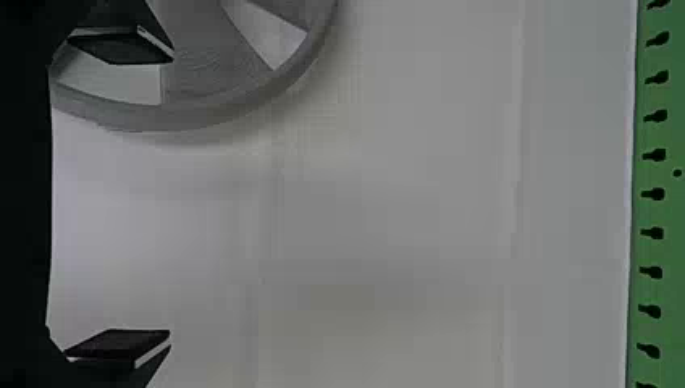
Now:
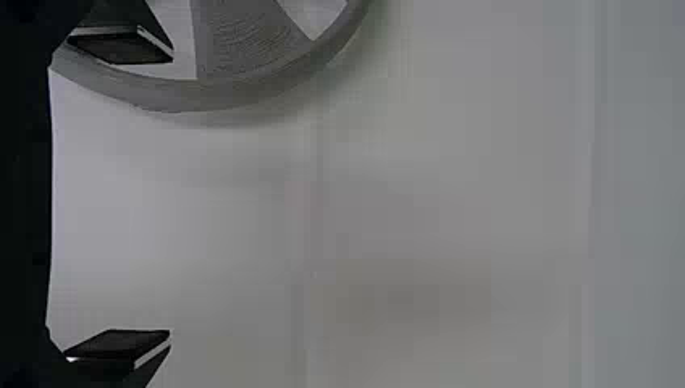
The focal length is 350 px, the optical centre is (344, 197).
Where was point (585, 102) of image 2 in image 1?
[514, 131]
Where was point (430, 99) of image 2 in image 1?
[379, 124]
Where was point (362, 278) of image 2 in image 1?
[312, 286]
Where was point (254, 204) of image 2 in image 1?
[213, 217]
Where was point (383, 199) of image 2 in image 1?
[334, 214]
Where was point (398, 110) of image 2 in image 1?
[349, 133]
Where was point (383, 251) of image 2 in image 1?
[332, 261]
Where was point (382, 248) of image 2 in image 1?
[331, 258]
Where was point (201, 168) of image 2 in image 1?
[162, 183]
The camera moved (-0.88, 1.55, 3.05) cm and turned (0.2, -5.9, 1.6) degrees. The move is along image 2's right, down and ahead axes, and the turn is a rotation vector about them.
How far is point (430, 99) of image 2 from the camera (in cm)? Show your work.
Match in image 1: (379, 124)
Lens distortion: small
Without the rotation = (379, 124) rotated by (-0.2, 5.9, -1.6) degrees = (414, 123)
Shift in y = 123 - 99 = 24 px
Pixels from centre = 123 - 197 = -74 px
Depth = (focal length * move down - pixels from centre * move ahead) / shift = (350 * 1.55 - (-74) * 3.05) / 24 = (542.5 - (-225.7)) / 24 = 768.2 / 24 = 32.0 cm
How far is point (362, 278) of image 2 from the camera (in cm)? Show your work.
Match in image 1: (312, 286)
Lens distortion: small
Without the rotation = (312, 286) rotated by (-0.2, 5.9, -1.6) degrees = (351, 287)
Shift in x = 351 - 362 = -11 px
Pixels from centre = 351 - 344 = 7 px
Depth = (focal length * move right - pixels from centre * move ahead) / shift = (350 * (-0.88) - 7 * 3.05) / (-11) = (-308 - 21.35) / (-11) = -329.35 / (-11) = 29.9 cm
